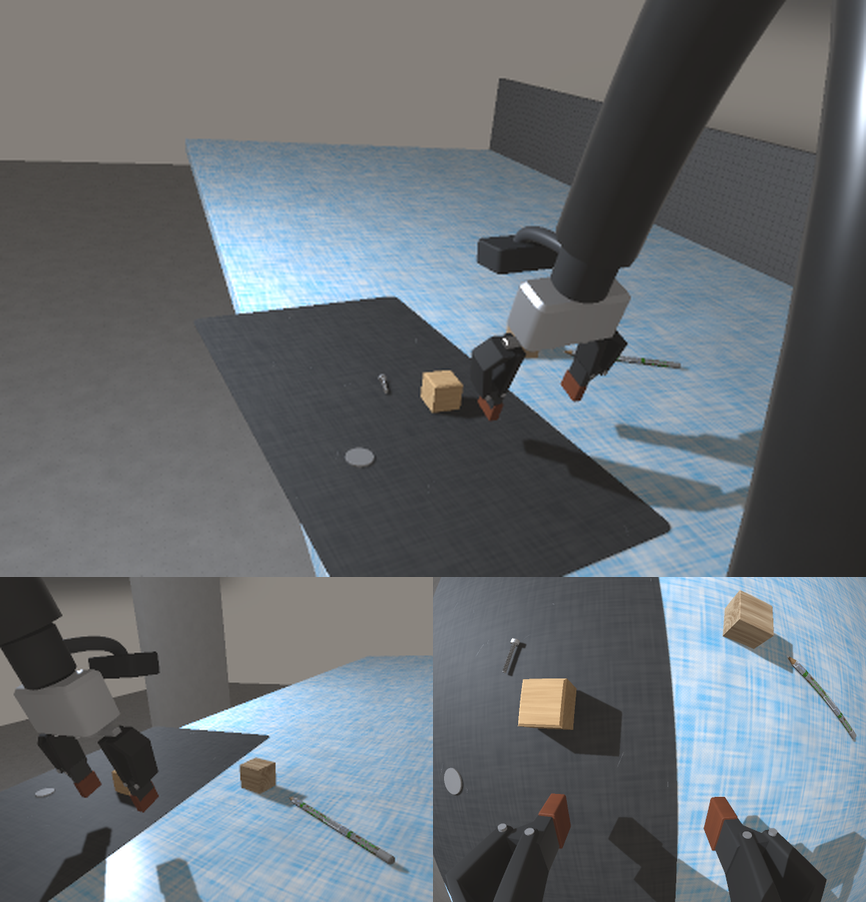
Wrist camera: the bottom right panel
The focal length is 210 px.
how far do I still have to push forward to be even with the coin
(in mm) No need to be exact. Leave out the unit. 23
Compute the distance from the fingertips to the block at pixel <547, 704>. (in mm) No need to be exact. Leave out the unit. 84
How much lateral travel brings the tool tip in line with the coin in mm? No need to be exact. 165 to the left
